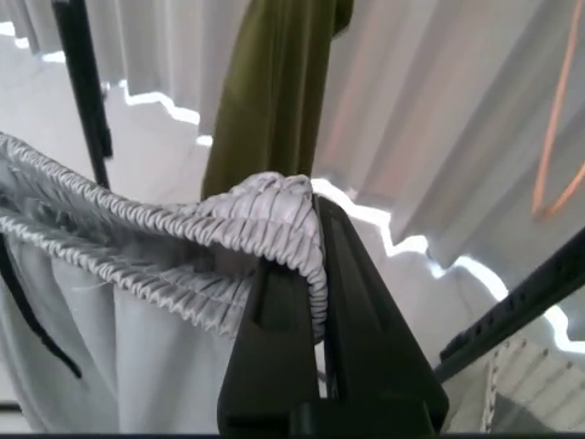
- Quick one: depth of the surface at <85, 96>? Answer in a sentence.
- In this image, the depth of the surface at <85, 96> is roughly 25.6 inches.
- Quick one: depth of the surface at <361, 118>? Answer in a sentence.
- In this image, the depth of the surface at <361, 118> is roughly 46.3 inches.
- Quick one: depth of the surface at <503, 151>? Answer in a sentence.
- In this image, the depth of the surface at <503, 151> is roughly 39.5 inches.
